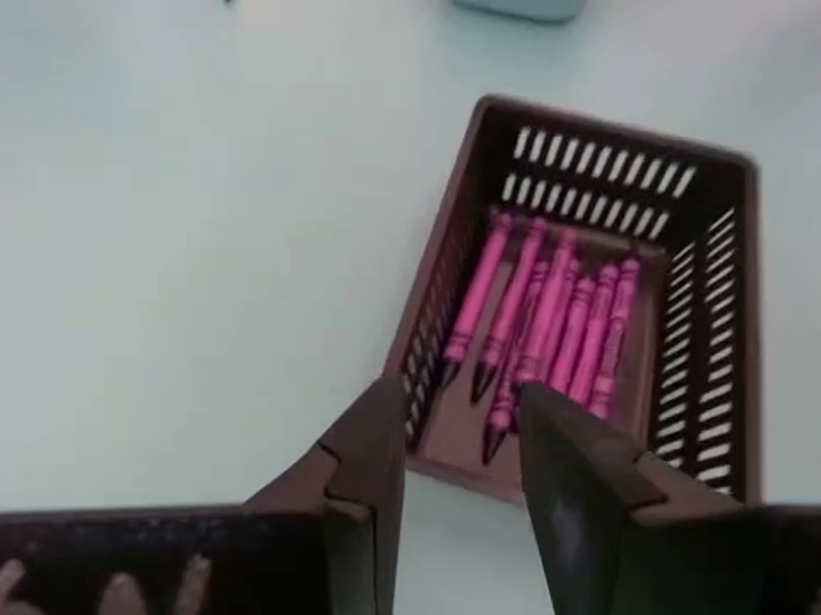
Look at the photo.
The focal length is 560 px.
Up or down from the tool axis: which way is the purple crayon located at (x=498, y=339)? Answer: Down
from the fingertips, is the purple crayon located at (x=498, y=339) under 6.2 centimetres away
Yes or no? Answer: No
